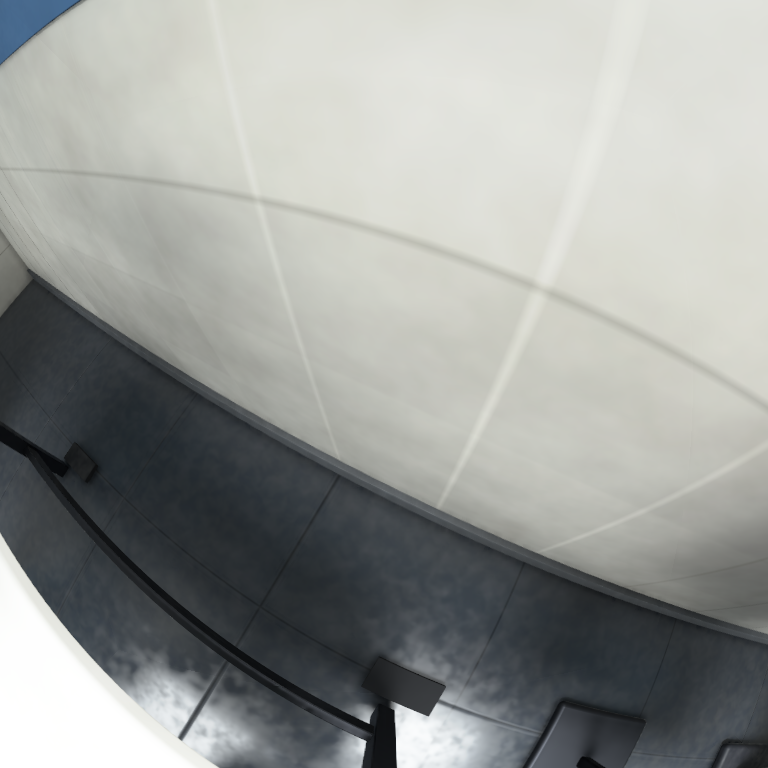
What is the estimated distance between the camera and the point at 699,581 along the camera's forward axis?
0.60 m

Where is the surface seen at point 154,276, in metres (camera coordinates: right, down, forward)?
(-0.470, -0.220, 0.691)

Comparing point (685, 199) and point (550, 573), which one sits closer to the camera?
point (685, 199)

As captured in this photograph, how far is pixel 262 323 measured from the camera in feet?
2.02

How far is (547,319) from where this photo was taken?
0.32 m

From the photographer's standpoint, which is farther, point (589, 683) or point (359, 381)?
point (589, 683)

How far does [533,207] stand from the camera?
0.25 m

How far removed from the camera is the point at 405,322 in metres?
0.43

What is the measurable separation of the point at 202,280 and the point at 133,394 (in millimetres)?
974

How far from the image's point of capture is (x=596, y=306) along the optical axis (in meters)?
0.28

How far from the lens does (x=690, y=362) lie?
266 mm

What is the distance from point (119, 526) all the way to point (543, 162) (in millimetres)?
1419

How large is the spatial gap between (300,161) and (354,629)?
105.0 centimetres

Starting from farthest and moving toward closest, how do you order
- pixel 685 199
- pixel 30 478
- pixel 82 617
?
pixel 30 478 → pixel 82 617 → pixel 685 199

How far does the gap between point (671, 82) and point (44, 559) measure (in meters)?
1.80

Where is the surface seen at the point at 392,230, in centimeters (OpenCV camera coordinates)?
(0.8, -13.6, 33.1)

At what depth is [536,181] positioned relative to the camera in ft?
0.75

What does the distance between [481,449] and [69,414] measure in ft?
5.18

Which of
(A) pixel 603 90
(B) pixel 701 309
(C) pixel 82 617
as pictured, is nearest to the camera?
(A) pixel 603 90

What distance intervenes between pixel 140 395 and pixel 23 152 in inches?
37.96

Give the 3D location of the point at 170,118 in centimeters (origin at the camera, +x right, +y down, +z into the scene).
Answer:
(-23.4, -29.1, 31.7)

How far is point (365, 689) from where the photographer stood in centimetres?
82.4

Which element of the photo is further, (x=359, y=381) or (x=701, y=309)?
(x=359, y=381)
